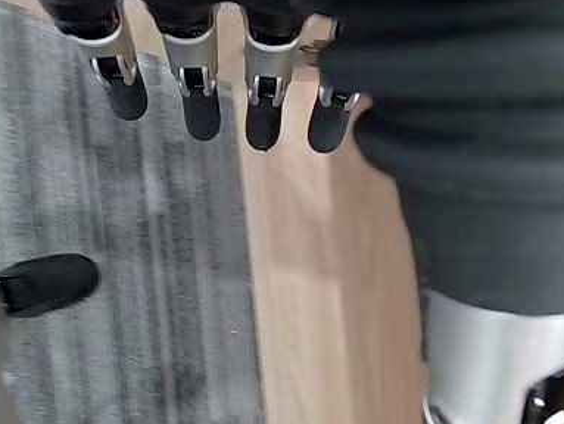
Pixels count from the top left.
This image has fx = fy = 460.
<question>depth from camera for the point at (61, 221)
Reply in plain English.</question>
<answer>Around 0.549 m.</answer>
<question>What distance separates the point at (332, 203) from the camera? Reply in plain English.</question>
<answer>0.661 m, roughly.</answer>
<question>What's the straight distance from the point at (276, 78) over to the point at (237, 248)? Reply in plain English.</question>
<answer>Around 0.517 m, point to point.</answer>
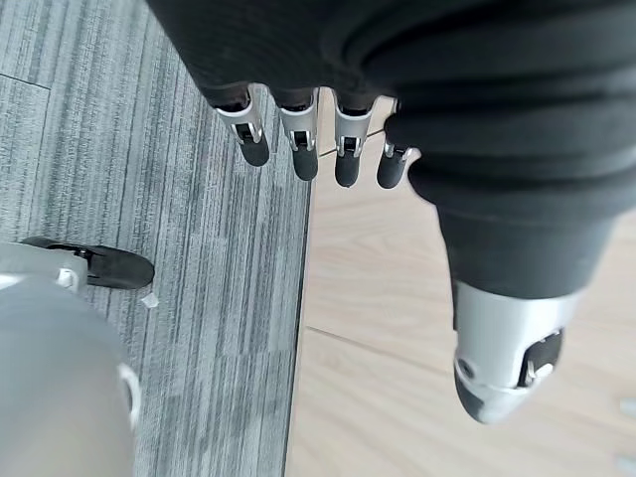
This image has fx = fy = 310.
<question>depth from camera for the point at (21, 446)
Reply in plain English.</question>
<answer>Around 0.118 m.</answer>
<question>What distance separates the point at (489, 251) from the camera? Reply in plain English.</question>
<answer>0.062 m, roughly.</answer>
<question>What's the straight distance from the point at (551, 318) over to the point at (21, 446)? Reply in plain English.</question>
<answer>Around 0.183 m, point to point.</answer>
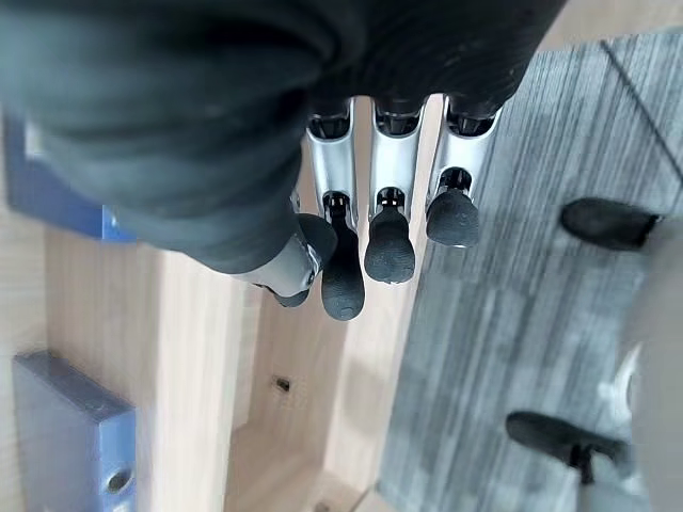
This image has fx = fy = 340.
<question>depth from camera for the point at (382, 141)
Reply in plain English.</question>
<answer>Around 0.122 m.</answer>
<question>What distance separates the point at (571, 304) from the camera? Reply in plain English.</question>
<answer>0.544 m, roughly.</answer>
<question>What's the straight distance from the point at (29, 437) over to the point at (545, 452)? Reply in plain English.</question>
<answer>Around 0.771 m, point to point.</answer>
